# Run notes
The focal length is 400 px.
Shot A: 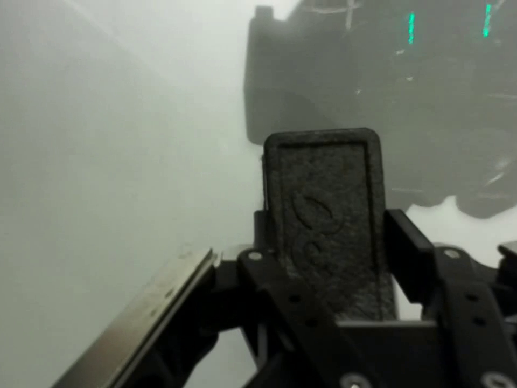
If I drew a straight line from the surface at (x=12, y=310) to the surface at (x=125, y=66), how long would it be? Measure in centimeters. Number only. 23.4
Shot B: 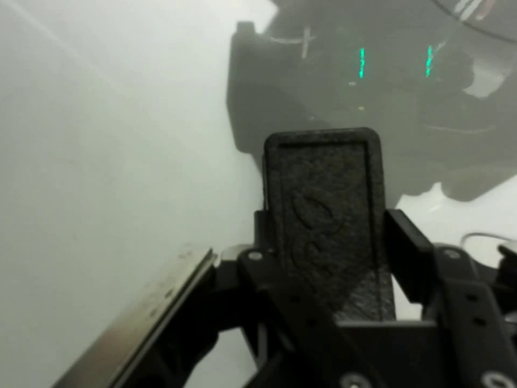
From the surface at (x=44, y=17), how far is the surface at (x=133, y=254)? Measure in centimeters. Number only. 20.7
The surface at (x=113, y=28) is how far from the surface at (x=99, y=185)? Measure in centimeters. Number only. 12.8
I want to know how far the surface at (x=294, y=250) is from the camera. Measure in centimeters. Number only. 15.0
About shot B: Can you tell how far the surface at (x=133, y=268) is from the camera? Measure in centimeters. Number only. 32.0
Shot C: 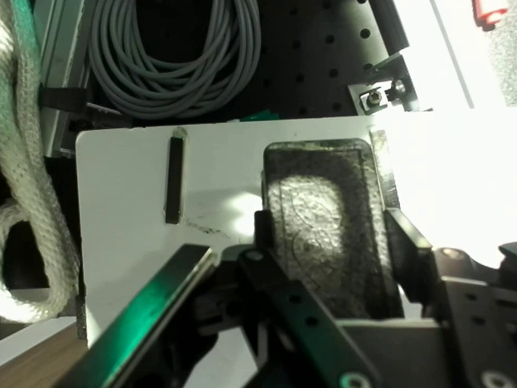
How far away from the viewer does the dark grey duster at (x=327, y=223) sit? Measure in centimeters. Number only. 15.2
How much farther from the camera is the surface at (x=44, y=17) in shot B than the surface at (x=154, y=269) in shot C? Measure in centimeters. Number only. 5.1
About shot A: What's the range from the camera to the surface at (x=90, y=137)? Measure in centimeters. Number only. 33.5
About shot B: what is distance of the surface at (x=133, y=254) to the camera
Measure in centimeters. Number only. 32.0
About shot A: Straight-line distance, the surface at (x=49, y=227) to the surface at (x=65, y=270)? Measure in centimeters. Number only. 4.0
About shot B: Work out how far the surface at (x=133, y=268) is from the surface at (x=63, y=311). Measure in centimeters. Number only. 6.9
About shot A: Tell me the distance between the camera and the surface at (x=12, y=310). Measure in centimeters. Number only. 35.0
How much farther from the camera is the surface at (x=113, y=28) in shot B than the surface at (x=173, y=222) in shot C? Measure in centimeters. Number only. 5.3
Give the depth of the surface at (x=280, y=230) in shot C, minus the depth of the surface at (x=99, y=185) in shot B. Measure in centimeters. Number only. -17.0
